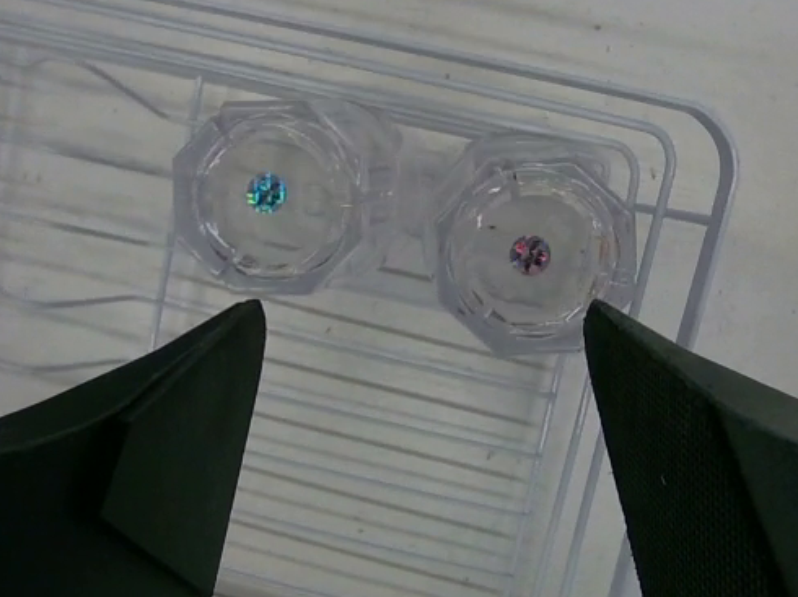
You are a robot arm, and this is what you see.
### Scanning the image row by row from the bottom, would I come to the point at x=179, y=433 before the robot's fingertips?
Yes.

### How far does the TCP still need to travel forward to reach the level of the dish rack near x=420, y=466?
Roughly 2.8 cm ahead of the tips.

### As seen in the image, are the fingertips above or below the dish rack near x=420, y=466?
In the image, the fingertips are above the dish rack near x=420, y=466.

